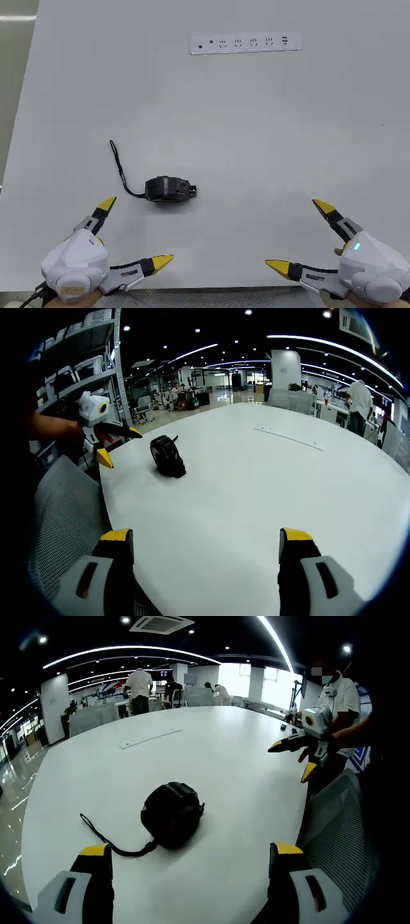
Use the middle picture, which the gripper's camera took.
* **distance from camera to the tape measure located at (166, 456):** 299 mm
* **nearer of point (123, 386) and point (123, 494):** point (123, 494)
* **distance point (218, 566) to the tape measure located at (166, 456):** 244 mm
